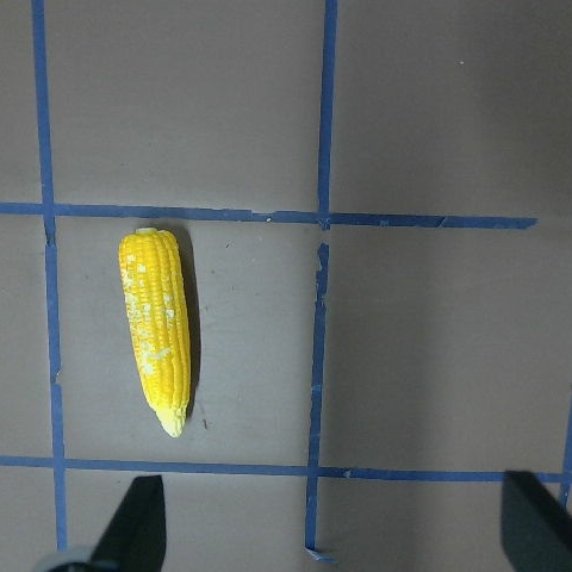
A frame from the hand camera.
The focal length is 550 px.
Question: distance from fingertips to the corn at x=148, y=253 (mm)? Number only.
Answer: 315

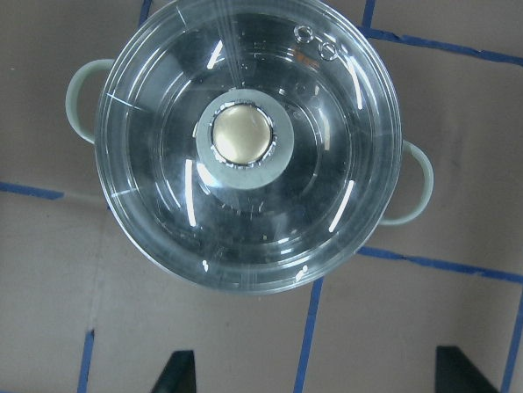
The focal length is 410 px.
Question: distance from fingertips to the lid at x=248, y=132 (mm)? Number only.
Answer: 152

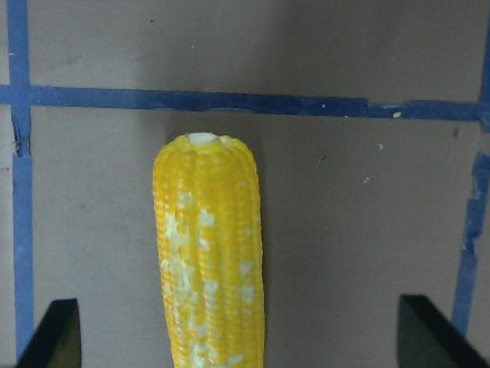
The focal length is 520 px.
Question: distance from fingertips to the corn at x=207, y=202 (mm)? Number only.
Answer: 67

